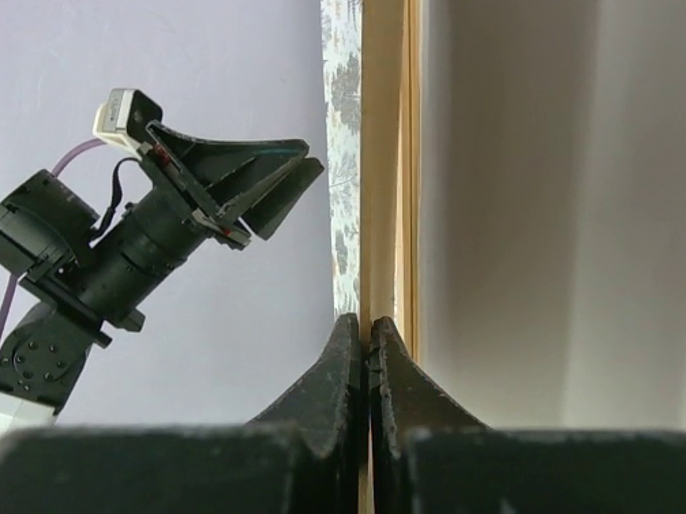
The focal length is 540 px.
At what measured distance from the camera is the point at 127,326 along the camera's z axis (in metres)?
0.440

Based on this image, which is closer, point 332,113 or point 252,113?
point 332,113

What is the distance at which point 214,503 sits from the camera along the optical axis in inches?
1.24

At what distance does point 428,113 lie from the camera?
422mm

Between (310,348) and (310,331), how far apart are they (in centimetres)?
2.8

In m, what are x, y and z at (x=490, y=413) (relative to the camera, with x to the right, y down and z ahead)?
(0.105, 0.111, 0.372)

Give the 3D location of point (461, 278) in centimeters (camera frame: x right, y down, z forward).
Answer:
(8.8, 1.6, 39.4)

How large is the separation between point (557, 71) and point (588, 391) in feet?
0.549

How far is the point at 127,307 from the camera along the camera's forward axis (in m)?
0.430

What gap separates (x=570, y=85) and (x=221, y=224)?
0.248m

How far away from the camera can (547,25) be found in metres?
0.275

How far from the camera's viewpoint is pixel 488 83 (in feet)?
1.098

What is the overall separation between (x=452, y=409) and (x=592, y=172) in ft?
0.691

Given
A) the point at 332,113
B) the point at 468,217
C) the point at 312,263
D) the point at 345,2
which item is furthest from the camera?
the point at 312,263

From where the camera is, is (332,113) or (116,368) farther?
(116,368)

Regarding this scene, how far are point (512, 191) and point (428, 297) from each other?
0.514 feet

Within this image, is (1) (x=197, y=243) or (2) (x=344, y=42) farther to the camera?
(2) (x=344, y=42)

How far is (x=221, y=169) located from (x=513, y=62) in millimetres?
219

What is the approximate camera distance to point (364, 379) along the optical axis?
0.103 metres

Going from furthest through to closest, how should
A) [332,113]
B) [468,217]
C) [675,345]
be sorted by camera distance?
1. [332,113]
2. [468,217]
3. [675,345]

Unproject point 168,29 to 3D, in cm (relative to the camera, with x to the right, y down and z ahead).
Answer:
(-22.7, -29.7, 71.1)

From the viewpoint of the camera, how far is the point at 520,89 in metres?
0.303

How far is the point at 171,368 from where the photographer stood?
803 mm
